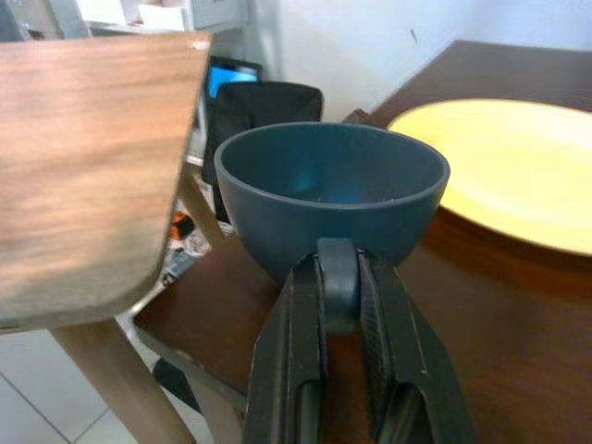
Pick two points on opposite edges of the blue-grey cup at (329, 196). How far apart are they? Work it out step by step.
Real size ~ 8.0 cm
Edge pixels: (228, 211), (447, 179)
Size in the image = sqrt((447 - 228)**2 + (211 - 179)**2) = 221 px
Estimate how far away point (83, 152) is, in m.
0.288
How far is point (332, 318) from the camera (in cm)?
9.7
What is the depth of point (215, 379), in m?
0.161
